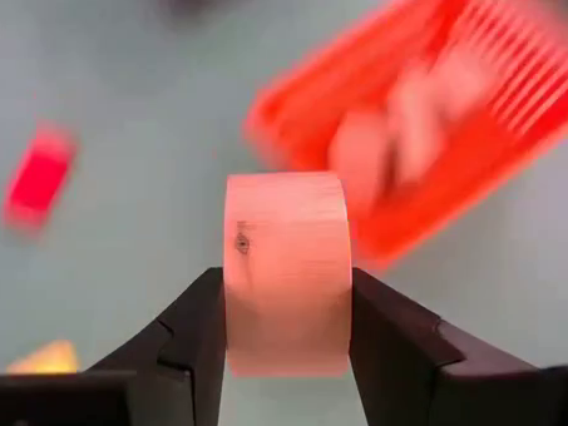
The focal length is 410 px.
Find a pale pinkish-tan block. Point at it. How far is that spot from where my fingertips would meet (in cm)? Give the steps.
Where the fingertips would meet: at (293, 291), depth ≈ 10.9 cm
Pale pinkish-tan block: at (287, 290), depth ≈ 9.5 cm
Forward = object depth − fingertip depth = 9.5 − 10.9 = -1.4 cm
Right of the fingertips ≈ -0.3 cm
Down from the fingertips ≈ -0.3 cm
Straight-line distance = √(forward² + right² + down²) = √((-1.4)² + (-0.3)² + (-0.3)²) = 1.5 cm
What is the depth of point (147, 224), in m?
0.28
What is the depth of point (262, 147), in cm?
27.6
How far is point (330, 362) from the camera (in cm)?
10.1
